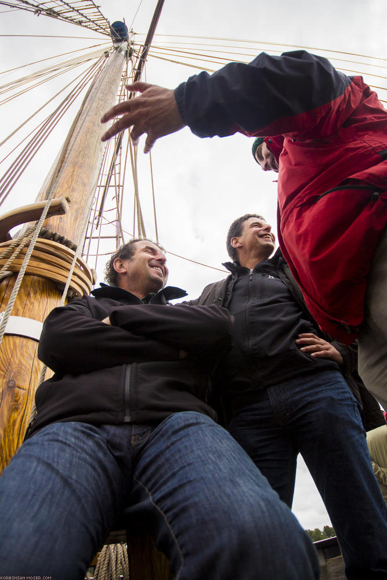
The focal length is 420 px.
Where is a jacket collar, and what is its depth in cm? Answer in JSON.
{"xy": [134, 298], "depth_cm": 139.7}
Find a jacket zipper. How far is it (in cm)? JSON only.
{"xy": [127, 395], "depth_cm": 97.2}
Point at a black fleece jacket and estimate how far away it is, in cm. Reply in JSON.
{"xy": [129, 358], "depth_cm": 107.7}
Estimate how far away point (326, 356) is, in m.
1.244
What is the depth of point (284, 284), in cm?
147.3
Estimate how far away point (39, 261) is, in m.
1.587
